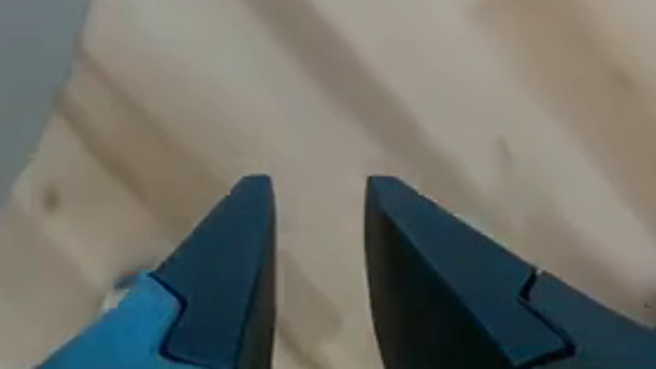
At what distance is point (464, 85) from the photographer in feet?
1.007

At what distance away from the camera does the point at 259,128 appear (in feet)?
0.956

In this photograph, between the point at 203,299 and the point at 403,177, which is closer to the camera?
the point at 203,299

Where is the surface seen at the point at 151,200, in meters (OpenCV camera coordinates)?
(-0.066, 0.006, 0.286)

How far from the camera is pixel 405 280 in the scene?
0.091m

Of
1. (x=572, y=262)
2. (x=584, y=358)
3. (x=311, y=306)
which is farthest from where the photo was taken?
(x=572, y=262)

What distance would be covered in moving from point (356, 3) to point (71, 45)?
10.9 centimetres

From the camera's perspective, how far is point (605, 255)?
0.328 meters

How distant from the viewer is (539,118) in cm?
31.5

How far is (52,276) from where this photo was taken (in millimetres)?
281

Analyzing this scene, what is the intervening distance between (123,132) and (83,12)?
47mm

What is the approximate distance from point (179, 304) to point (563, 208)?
10.79 inches

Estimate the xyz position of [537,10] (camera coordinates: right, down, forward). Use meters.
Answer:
(0.084, -0.070, 0.310)

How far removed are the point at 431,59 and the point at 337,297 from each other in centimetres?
9.9

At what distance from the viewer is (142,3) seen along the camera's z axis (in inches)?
10.87

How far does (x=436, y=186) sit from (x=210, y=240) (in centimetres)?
23.3

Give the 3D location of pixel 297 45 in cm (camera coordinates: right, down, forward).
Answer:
(-1.2, -5.3, 29.1)

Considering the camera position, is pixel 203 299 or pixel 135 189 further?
pixel 135 189

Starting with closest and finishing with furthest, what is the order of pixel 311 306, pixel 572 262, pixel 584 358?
pixel 584 358, pixel 311 306, pixel 572 262

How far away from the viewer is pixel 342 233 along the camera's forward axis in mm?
303

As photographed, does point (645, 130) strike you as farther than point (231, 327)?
Yes

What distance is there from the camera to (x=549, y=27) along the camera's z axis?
31.2cm
